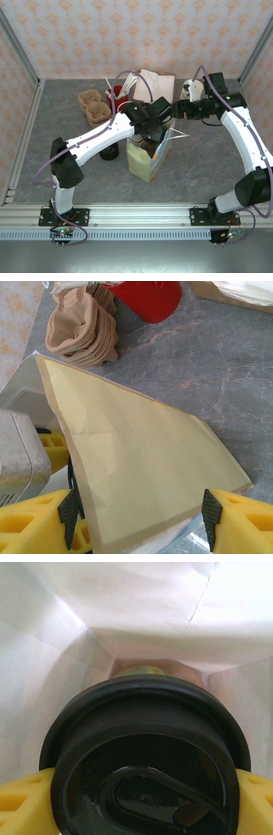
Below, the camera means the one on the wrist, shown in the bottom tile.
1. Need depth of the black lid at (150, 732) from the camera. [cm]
approx. 7.0 centimeters
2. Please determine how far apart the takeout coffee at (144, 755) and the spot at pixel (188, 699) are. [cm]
approx. 2.7 centimeters
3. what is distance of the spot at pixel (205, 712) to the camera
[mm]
approx. 87 millimeters
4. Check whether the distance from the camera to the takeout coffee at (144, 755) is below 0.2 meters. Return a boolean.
true
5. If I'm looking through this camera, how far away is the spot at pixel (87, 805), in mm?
approx. 81 millimeters
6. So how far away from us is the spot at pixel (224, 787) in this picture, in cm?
approx. 7.5 centimeters
